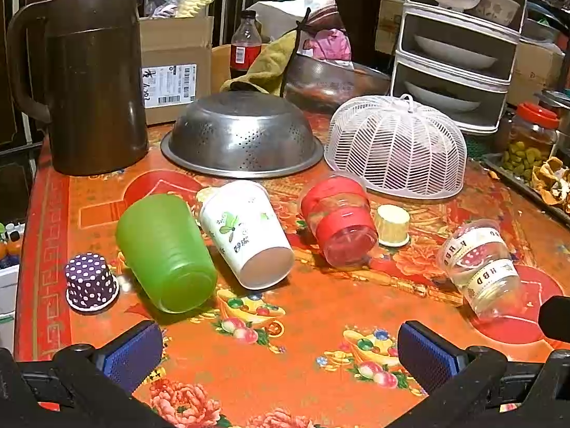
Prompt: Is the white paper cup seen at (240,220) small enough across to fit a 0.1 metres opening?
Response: Yes

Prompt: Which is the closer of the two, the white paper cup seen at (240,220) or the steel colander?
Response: The white paper cup

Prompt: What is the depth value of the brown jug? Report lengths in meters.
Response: 0.46 metres

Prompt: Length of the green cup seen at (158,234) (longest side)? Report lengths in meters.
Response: 0.10 metres

